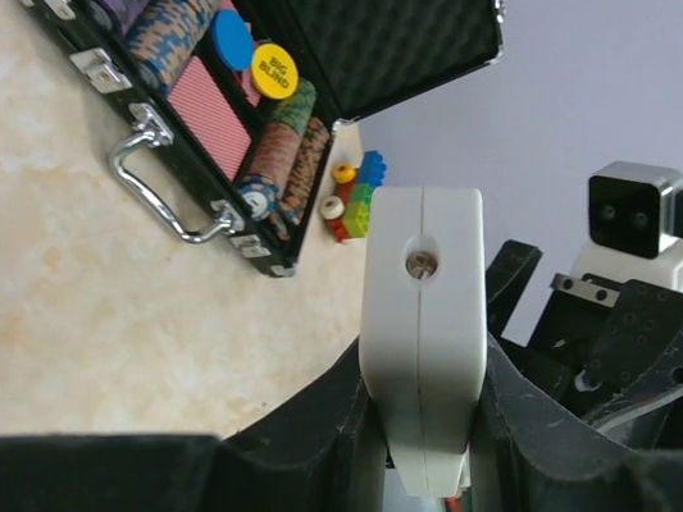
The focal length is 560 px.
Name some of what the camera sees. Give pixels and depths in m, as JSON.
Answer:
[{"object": "remote control", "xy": [424, 282], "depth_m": 0.095}]

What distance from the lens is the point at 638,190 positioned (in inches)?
9.82

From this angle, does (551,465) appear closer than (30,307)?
Yes

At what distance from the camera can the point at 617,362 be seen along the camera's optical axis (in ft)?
0.765

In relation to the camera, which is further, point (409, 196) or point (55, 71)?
point (55, 71)

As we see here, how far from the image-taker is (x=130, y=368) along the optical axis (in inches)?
15.87

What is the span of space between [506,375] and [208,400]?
1.298 feet

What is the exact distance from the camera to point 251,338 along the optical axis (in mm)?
534

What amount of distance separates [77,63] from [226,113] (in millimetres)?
135

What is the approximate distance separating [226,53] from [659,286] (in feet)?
1.295

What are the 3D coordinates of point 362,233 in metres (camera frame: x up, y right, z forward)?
(0.027, 0.027, 0.672)

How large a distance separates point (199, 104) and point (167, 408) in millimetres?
234

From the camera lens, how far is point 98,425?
1.238 feet

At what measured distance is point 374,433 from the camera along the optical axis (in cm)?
10.7

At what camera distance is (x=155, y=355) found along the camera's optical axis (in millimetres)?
425

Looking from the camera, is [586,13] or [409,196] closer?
[409,196]

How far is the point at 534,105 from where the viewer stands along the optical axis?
75.7cm

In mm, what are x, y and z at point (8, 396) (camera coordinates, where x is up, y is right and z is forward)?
(-77, -179, 328)
